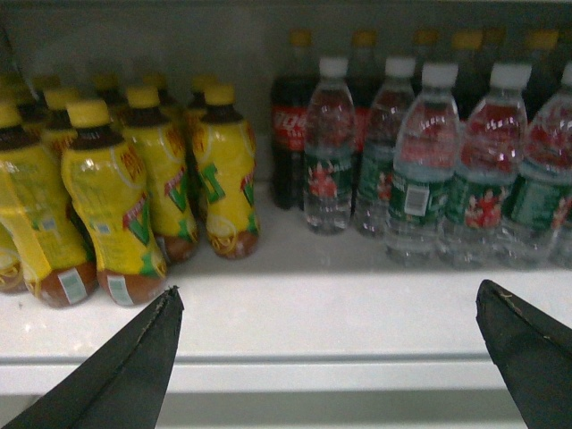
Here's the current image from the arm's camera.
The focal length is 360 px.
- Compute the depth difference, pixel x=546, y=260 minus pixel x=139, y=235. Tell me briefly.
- Just about 9.2 cm.
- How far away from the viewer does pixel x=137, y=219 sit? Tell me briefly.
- The camera is 33.5 cm from pixel x=137, y=219.
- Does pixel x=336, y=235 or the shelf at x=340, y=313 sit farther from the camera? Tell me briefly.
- That's pixel x=336, y=235.
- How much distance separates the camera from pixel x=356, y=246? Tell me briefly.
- Looks like 47.7 cm.
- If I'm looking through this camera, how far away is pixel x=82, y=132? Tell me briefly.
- Somewhere near 29.4 cm.
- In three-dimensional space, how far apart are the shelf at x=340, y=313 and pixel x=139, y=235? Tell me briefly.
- Roughly 21.4 cm in a straight line.
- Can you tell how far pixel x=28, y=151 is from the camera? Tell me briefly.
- That's 30.1 cm.
